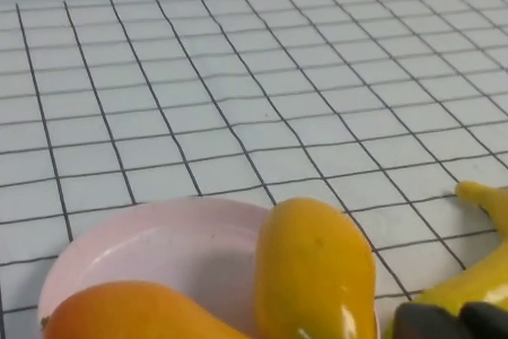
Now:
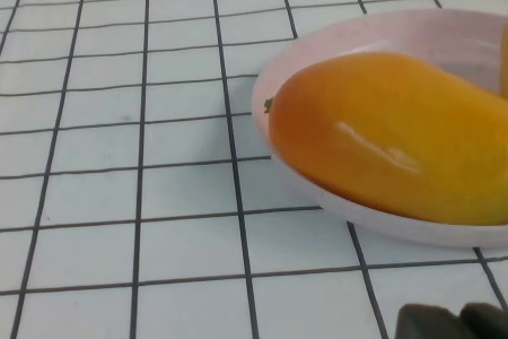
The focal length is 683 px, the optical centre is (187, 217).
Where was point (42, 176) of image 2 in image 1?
out of view
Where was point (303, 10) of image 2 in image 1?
[72, 180]
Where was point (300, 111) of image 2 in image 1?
[62, 335]
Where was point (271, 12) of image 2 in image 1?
[41, 183]
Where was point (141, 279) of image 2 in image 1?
out of view
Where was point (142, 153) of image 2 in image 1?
out of view
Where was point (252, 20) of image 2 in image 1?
[23, 193]
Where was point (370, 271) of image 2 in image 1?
out of view
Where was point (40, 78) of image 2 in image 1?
out of view
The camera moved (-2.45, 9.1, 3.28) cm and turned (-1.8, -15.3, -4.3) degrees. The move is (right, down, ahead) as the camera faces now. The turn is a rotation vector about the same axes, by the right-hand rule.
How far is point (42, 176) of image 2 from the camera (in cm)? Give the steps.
Match in image 1: out of view, so can't triangulate
Estimated depth: about 34.2 cm
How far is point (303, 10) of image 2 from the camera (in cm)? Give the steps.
Match in image 1: (72, 180)
Lens distortion: small
Corrected for the turn = (72, 180) rotated by (1.8, 15.3, 4.3) degrees = (259, 157)
Shift in y = 157 - 10 = 147 px
Pixels from centre = 157 - 217 = -60 px
Depth = (focal length * move down - pixels from centre * move ahead) / shift = (683 * 9.1 - (-60) * 3.28) / 147 = (6215.3 - (-196.8)) / 147 = 6412.1 / 147 = 43.6 cm
